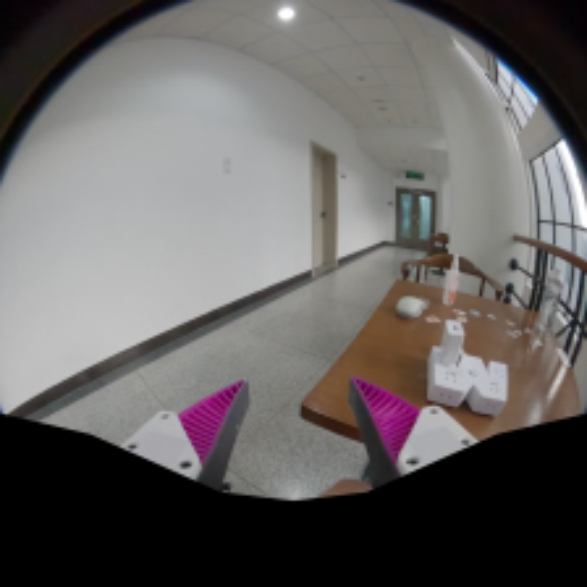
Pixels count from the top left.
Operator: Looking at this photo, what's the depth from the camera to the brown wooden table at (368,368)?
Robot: Looking through the camera, the brown wooden table at (368,368) is about 0.35 m away.
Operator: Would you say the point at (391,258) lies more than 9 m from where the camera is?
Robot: no
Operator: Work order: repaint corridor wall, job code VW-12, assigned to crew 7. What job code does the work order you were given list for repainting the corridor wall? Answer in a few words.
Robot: VW-12
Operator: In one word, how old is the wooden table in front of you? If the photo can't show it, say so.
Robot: Unknown
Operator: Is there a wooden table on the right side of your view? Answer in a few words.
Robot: Yes, there is.
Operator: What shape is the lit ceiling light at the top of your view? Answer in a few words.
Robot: Round
